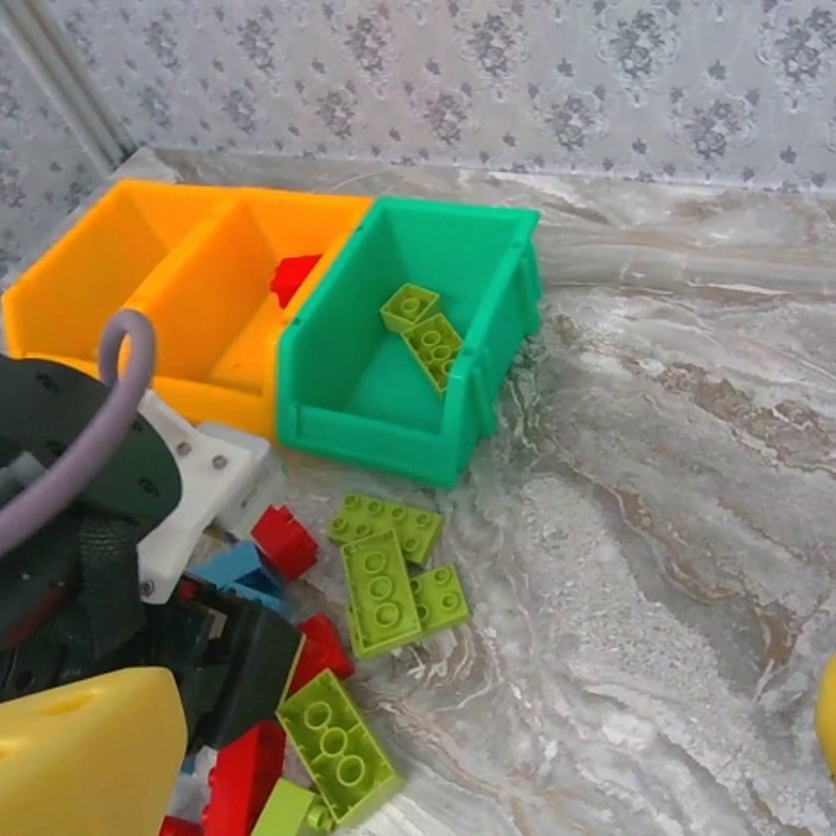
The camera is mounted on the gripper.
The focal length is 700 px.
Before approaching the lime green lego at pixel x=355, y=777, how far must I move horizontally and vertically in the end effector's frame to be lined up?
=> Left by 6.4cm; down by 21.2cm.
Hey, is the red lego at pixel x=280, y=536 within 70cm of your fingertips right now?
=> Yep.
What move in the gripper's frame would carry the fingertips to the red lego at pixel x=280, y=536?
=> Left by 11.7cm; down by 14.7cm; forward by 25.8cm.
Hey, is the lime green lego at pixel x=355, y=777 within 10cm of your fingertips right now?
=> Nope.
